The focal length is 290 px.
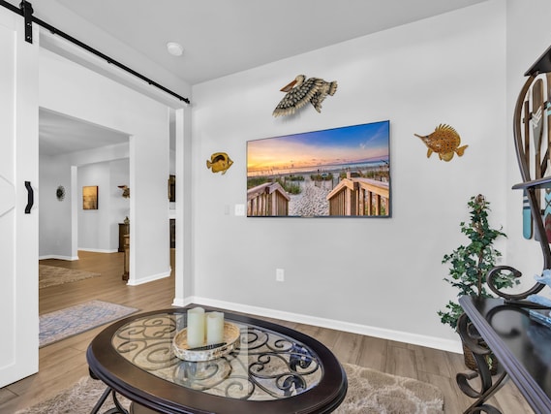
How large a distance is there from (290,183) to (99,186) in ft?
23.0

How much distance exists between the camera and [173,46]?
2693mm

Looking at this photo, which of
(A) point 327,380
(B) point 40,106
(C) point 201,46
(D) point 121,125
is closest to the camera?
(A) point 327,380

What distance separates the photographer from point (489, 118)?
6.68ft

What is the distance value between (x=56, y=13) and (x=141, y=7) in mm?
585

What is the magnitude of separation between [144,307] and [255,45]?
9.90 ft

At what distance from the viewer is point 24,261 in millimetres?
1926

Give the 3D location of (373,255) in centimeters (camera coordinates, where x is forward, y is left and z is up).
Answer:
(242, -84, -42)

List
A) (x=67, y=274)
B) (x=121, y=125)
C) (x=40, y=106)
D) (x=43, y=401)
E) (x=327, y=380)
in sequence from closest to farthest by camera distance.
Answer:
1. (x=327, y=380)
2. (x=43, y=401)
3. (x=40, y=106)
4. (x=121, y=125)
5. (x=67, y=274)

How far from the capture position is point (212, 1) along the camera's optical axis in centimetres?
215

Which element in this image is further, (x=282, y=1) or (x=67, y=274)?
(x=67, y=274)

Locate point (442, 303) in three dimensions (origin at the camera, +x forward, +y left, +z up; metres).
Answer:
(2.18, -1.30, -0.75)

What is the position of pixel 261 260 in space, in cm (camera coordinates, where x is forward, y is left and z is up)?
(296, 13, -55)

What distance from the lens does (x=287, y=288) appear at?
2.83 metres

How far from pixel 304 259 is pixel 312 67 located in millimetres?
1834

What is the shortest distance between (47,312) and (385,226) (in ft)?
11.8

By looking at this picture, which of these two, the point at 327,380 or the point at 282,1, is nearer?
the point at 327,380

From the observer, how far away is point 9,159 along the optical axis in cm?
187

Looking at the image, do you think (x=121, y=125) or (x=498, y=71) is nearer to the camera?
(x=498, y=71)

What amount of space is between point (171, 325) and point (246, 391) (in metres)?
0.74

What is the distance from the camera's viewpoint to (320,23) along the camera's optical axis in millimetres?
2354

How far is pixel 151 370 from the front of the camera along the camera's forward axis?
113 cm

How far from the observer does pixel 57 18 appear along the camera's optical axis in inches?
84.6
